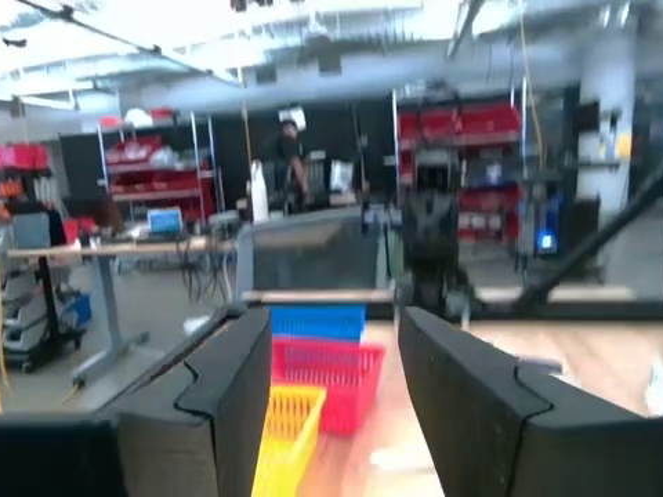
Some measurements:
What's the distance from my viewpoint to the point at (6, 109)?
The point at (6, 109) sits about 4.56 m away.

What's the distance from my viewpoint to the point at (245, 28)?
The point at (245, 28) sits about 4.22 m away.

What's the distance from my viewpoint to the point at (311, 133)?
The point at (311, 133) sits about 4.36 m away.

